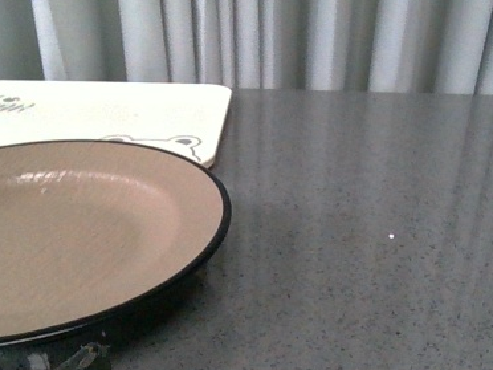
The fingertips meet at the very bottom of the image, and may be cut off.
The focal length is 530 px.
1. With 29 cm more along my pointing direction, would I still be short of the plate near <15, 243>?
no
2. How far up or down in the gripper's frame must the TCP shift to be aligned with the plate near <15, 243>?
9.0 cm down
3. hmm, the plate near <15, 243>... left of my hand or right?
left
